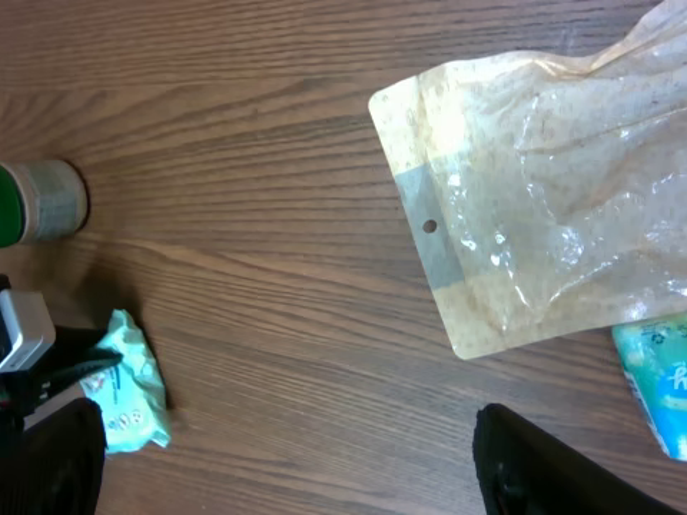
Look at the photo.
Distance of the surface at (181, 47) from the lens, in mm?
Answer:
313 mm
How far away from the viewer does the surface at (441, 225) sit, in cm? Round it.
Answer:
26 cm
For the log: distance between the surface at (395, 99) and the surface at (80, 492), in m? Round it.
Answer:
0.21 m
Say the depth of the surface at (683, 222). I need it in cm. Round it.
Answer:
23 cm
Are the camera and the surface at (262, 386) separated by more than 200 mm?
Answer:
yes
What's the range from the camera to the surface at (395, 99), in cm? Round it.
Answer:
24 cm
